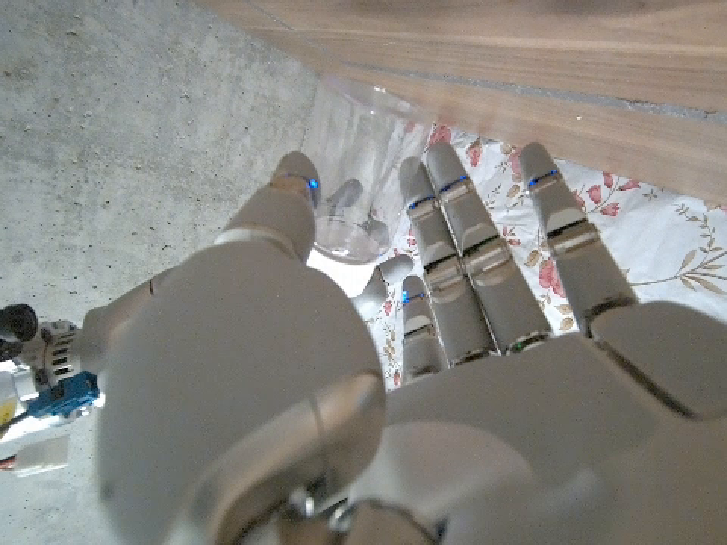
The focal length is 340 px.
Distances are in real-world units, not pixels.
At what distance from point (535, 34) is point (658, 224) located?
1.183ft

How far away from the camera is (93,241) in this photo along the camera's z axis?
0.66 metres

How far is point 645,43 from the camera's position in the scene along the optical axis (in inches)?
6.22

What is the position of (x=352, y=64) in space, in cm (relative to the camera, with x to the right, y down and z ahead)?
(-1.3, -28.0, 50.7)

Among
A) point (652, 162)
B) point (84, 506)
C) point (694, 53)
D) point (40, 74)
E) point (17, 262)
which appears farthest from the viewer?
point (84, 506)

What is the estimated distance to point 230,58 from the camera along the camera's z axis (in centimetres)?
65.2

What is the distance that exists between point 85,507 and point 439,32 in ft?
3.77

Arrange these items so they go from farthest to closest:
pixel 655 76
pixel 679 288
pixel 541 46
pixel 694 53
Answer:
pixel 679 288 > pixel 541 46 > pixel 655 76 > pixel 694 53

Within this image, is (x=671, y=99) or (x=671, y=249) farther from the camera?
(x=671, y=249)

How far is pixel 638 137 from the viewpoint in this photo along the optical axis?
275 millimetres

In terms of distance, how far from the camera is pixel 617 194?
1.450ft

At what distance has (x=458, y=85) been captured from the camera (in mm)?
372

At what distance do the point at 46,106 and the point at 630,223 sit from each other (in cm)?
84.9

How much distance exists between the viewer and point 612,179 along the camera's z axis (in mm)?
448

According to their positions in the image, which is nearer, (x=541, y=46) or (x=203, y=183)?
(x=541, y=46)

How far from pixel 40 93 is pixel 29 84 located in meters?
0.01

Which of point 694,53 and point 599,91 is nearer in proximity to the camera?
point 694,53

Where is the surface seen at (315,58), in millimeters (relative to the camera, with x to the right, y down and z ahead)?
(-75, -329, 587)

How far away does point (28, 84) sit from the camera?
0.54 metres

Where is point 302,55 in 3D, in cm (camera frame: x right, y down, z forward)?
(-10.4, -35.5, 62.8)

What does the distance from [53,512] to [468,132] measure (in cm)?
116.1

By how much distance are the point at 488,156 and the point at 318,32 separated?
13.97 inches

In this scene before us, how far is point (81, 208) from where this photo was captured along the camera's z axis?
63.1 cm
